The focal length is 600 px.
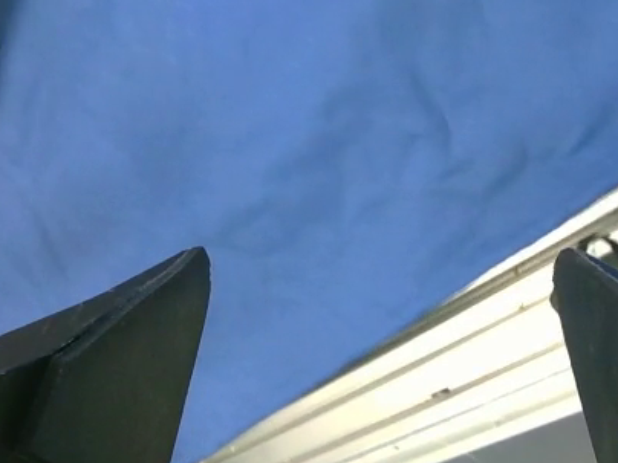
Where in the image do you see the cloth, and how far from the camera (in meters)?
(346, 46), 0.319 meters

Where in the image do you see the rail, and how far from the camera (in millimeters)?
[497, 369], 366 millimeters

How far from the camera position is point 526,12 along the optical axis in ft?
0.878

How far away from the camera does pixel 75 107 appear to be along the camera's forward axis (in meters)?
0.435

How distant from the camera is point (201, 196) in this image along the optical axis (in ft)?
1.372

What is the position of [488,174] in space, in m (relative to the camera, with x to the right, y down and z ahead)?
(0.097, -0.030, 0.314)

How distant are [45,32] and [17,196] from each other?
0.153 m

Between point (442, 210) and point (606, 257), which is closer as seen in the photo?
point (606, 257)

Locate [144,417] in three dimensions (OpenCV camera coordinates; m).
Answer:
(-0.030, 0.034, 0.118)

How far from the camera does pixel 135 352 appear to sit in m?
0.113

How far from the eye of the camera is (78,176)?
1.530 ft

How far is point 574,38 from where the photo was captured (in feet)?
0.862

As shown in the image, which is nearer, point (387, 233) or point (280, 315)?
point (387, 233)

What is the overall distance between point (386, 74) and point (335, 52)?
0.031 meters

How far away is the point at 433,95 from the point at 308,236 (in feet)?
0.424

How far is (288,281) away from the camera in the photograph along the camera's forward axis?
0.418 meters

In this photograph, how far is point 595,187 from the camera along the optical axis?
0.289 metres

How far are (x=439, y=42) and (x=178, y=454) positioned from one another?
447 mm

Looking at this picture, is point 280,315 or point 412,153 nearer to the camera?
point 412,153
